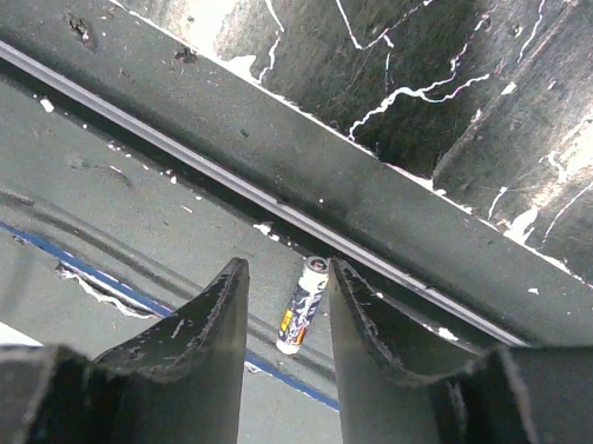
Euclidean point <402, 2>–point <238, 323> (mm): 94
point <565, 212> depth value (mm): 141
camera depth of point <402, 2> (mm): 121
